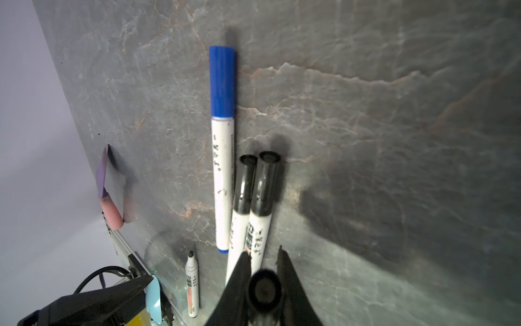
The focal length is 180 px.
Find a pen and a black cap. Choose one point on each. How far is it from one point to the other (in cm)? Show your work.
Pen: pixel (221, 55), depth ≈ 9.3 cm
Black cap: pixel (266, 174), depth ≈ 9.5 cm
Gap in the image plane ≈ 6.2 cm
Depth gap = 9.5 − 9.3 = 0.2 cm
Distance = √(gap in the image plane² + depth gap²) = √(6.2² + 0.2²) = 6.2 cm
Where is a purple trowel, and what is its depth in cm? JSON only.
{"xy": [111, 212], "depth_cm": 38.6}
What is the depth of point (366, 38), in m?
0.065
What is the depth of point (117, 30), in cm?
17.7
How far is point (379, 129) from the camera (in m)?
0.070
